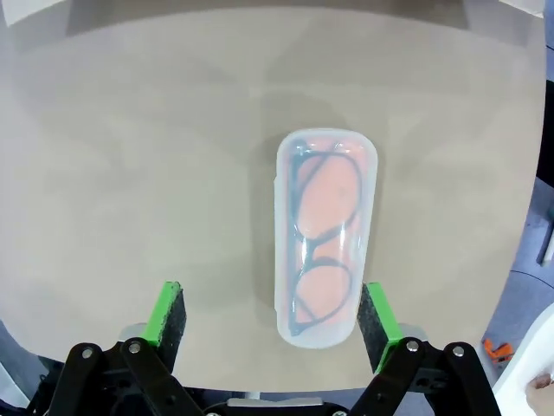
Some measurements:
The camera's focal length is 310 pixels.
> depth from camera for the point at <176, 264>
It's roughly 23.8cm from the lens.
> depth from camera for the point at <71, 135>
It's roughly 19.8cm from the lens.
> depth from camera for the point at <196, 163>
It's roughly 20.6cm from the lens.
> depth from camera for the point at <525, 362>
It's roughly 31.8cm from the lens.
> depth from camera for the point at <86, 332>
It's roughly 27.8cm from the lens.
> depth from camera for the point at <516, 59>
It's roughly 16.5cm from the lens.
